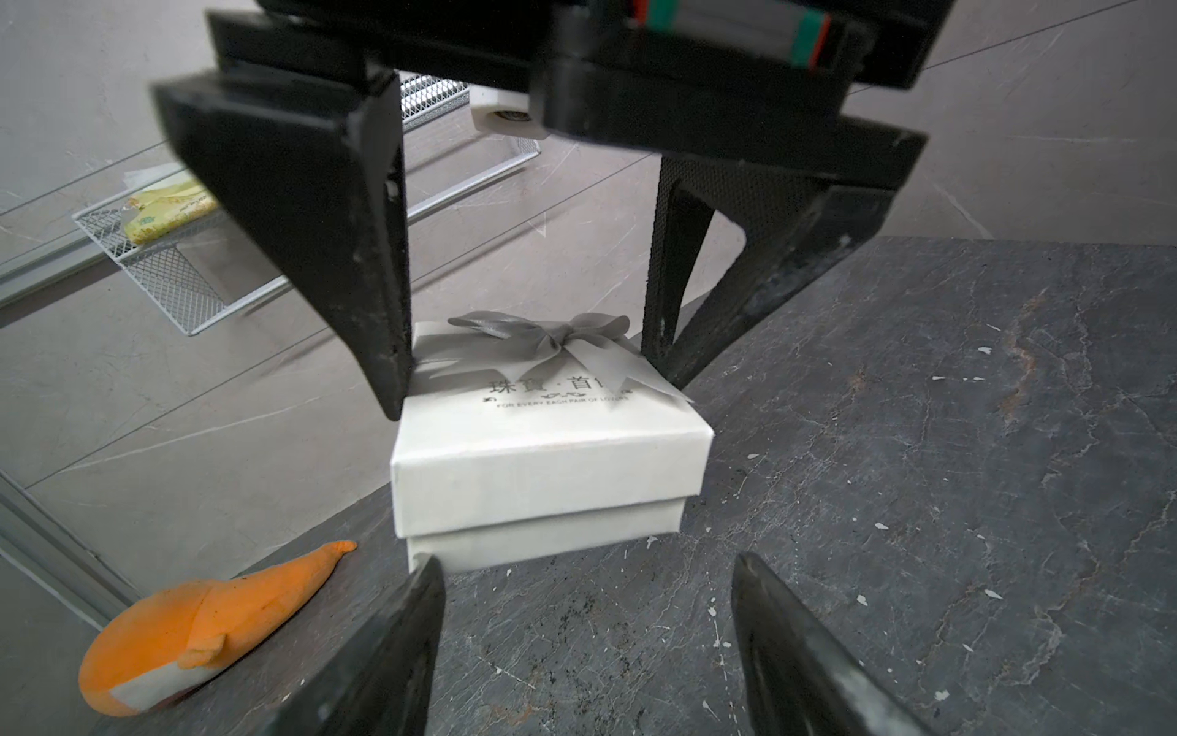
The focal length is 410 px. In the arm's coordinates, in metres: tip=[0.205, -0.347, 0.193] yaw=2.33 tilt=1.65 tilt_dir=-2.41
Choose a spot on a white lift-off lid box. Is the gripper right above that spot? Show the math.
White lift-off lid box: at (547, 460)
Spot straight below the gripper: (587, 584)
Error right in the picture ≈ 0.002 m
Error up in the picture ≈ 0.006 m
Picture right, in the arm's axes = (cos(yaw), sin(yaw)) = (cos(2.33), sin(2.33)) = (-0.688, 0.725)
Picture up, in the arm's axes = (-sin(yaw), cos(yaw)) = (-0.725, -0.688)
Move = error right * picture right + error up * picture up = 0.002 * (-0.688, 0.725) + 0.006 * (-0.725, -0.688) = (-0.006, -0.003) m
New position = tip + move = (0.205, -0.347) + (-0.006, -0.003) = (0.199, -0.350) m
Distance to move = sqrt((-0.006)^2 + (-0.003)^2) = 0.007 m
Lined up (within 0.02 m)? 0.007 < 0.02, so yes
